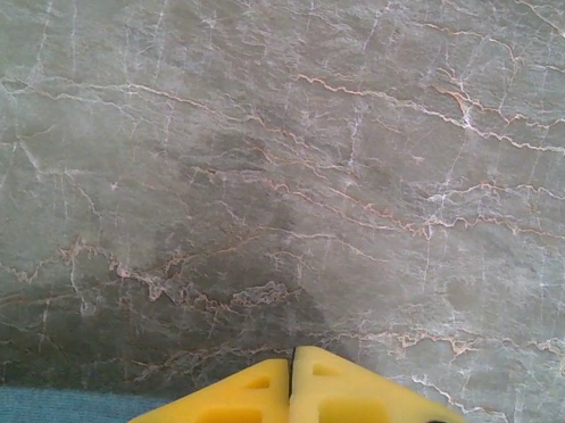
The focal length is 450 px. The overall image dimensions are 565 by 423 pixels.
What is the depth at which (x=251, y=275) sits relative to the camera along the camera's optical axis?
0.170 m

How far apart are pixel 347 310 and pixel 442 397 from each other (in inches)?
2.26

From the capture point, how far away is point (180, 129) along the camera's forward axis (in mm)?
162

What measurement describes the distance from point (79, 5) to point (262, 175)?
3.41 inches

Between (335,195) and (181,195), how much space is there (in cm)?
5.8

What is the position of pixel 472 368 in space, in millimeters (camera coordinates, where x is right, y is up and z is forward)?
(80, -66, 187)

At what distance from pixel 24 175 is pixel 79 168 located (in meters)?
0.019

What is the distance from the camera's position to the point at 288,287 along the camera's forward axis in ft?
0.567

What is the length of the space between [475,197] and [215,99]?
109 millimetres

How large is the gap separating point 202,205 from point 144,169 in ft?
0.080

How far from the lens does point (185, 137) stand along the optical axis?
6.39 inches

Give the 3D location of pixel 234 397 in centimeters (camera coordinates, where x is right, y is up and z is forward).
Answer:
(-0.8, -3.1, 7.4)

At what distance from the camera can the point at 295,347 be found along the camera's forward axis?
17.5 cm

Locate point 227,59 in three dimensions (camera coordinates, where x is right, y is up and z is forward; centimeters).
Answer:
(-2.0, 5.5, 16.1)

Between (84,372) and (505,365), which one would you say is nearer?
(84,372)

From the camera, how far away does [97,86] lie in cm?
15.7

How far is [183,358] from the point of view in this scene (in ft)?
0.559

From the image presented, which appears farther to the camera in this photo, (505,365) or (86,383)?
(505,365)

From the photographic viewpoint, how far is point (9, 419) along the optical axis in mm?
162

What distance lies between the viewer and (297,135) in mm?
167
